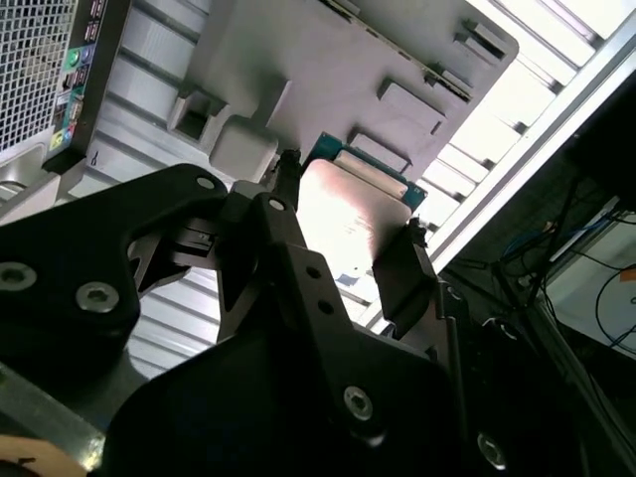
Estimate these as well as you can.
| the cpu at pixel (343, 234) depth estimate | 5.8 inches |
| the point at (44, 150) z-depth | 11.8 inches |
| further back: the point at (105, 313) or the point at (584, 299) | the point at (584, 299) |
